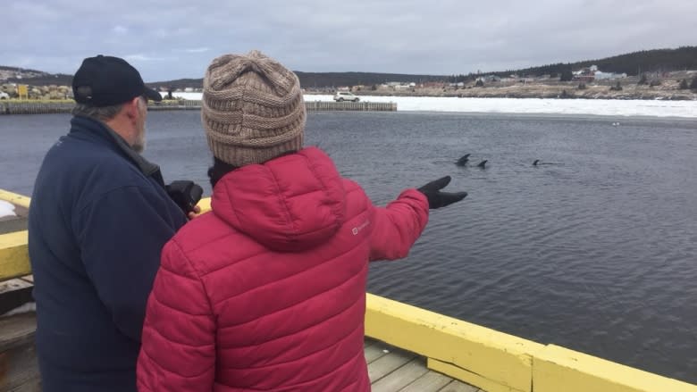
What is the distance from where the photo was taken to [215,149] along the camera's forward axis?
4.83ft

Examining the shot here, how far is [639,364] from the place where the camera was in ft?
24.8

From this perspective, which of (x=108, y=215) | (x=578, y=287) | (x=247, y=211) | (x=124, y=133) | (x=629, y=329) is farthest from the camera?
(x=578, y=287)

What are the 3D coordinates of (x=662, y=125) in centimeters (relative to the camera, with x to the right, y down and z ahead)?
(3166, -712, 5409)

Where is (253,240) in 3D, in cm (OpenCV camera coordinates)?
(-25, 12, 138)

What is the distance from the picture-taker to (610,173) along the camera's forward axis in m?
24.5

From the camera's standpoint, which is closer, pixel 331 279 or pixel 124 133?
pixel 331 279

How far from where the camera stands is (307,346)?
59.0 inches

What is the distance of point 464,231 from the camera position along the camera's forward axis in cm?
1370

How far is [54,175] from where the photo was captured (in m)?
1.90

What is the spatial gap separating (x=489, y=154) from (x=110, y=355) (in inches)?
1270

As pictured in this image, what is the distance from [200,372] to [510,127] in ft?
193

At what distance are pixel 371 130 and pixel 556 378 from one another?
5301 centimetres

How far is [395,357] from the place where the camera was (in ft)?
12.5

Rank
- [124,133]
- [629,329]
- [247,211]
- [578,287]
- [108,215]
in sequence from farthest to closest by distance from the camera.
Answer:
[578,287] → [629,329] → [124,133] → [108,215] → [247,211]

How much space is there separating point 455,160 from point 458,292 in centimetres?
2104

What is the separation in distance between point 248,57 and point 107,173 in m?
0.71

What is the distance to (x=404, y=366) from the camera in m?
3.71

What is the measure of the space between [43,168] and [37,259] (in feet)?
1.10

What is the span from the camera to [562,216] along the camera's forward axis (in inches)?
615

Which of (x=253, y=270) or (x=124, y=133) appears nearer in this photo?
(x=253, y=270)

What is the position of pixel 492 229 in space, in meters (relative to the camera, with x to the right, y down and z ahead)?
(3.78, 0.87, 14.05)
